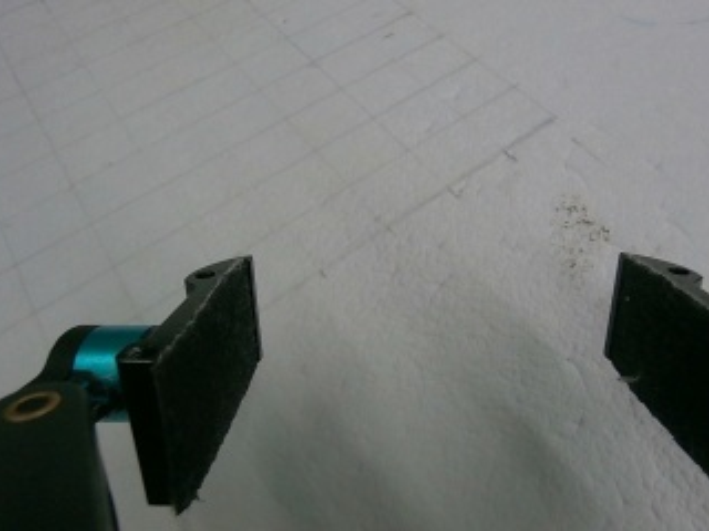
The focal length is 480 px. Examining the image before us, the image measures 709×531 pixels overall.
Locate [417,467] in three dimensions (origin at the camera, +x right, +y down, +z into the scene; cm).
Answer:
(1.5, 4.6, 10.9)

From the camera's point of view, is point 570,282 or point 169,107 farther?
point 169,107

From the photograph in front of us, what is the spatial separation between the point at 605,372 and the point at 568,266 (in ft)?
0.10

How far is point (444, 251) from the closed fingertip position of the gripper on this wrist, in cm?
3.0

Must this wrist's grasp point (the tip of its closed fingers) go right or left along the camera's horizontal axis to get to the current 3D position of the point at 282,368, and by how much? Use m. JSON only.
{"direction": "left", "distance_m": 0.034}

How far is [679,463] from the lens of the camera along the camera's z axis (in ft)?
0.34

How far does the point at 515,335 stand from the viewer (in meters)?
0.12

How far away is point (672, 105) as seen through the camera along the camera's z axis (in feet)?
0.51

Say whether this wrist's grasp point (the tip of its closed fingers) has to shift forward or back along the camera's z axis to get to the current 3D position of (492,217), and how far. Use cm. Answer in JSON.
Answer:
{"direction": "forward", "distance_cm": 2.9}

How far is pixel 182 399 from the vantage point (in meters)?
0.07

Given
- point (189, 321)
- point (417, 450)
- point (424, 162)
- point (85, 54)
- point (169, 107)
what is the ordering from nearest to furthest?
1. point (189, 321)
2. point (417, 450)
3. point (424, 162)
4. point (169, 107)
5. point (85, 54)

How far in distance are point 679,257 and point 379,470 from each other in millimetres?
100

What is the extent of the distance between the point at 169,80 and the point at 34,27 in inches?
3.09

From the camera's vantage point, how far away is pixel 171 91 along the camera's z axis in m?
0.18

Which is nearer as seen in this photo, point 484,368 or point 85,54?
point 484,368

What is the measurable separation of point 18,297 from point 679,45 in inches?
9.36

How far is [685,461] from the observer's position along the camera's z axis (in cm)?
10.4

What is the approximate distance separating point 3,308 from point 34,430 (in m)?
0.11

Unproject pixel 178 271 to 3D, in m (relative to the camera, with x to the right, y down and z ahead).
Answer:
(-0.051, 0.002, 0.143)

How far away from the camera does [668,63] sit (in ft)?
0.55

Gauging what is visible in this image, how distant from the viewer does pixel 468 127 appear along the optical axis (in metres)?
0.16

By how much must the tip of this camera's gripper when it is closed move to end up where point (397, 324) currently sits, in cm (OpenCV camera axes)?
(-0.4, 0.9, 1.6)

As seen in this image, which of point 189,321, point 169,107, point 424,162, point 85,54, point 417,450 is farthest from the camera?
point 85,54

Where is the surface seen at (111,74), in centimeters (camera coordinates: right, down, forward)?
(-9.4, -7.5, 19.2)

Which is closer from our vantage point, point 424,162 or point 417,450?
point 417,450

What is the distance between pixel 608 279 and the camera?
12.8cm
